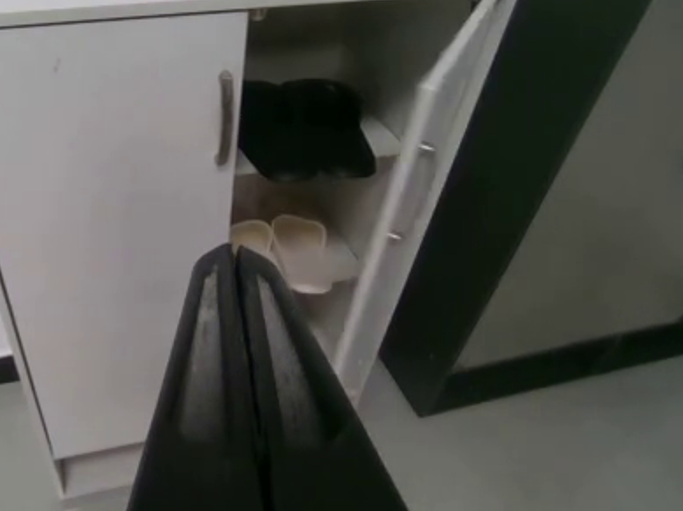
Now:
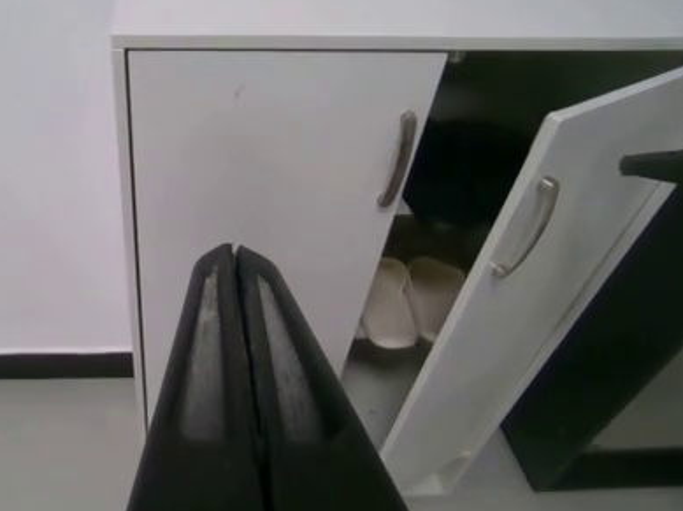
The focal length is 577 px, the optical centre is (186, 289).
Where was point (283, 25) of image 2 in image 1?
out of view
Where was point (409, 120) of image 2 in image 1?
[227, 79]
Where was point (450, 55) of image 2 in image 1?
[251, 13]
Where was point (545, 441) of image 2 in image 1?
[420, 370]
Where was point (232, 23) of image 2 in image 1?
[37, 0]
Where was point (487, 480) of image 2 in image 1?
[378, 416]
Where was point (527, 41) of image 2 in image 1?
out of view
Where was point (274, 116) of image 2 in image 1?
[98, 89]
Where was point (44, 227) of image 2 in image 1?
out of view
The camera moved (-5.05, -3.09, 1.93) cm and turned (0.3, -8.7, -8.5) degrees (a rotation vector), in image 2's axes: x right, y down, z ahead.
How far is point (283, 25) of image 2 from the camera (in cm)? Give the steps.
In image 1: out of view, so can't triangulate
Depth ≈ 46.9 cm
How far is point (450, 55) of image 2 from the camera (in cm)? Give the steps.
In image 1: (251, 13)
Lens distortion: small
Corrected for the turn = (251, 13) rotated by (-0.3, 8.7, 8.5) degrees = (383, 27)
Shift in x = 383 - 450 = -67 px
Pixels from centre = 383 - 186 = 197 px
Depth = (focal length × move right - pixels from centre × move ahead) / shift = (577 × (-5.05) - 197 × 1.93) / (-67) = (-2913.85 - 380.21) / (-67) = -3294.06 / (-67) = 49.2 cm
